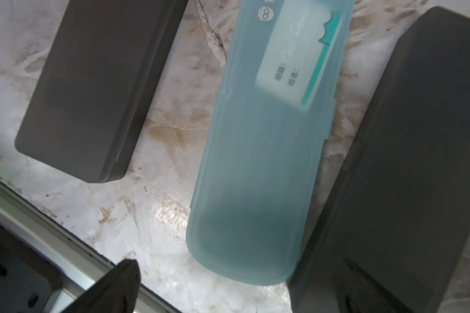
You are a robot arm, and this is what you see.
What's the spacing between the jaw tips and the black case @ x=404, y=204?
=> roughly 3.9 in
